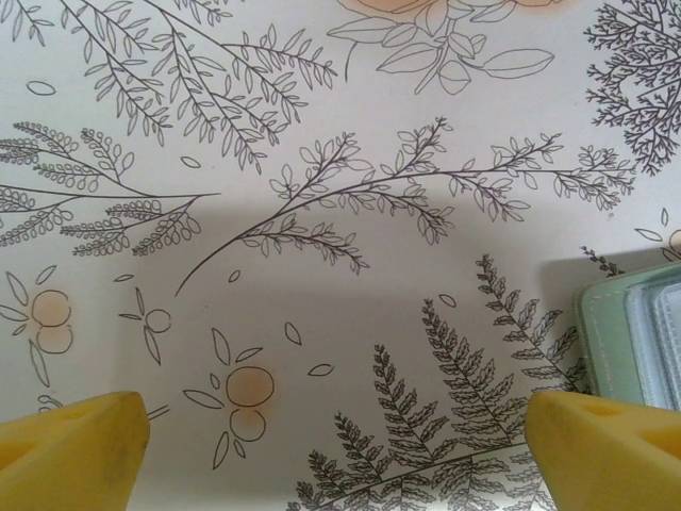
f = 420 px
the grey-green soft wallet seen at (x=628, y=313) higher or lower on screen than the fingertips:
higher
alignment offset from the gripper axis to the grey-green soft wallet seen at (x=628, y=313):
6.9 cm right, 1.5 cm up
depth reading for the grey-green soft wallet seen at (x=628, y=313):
10.2 cm
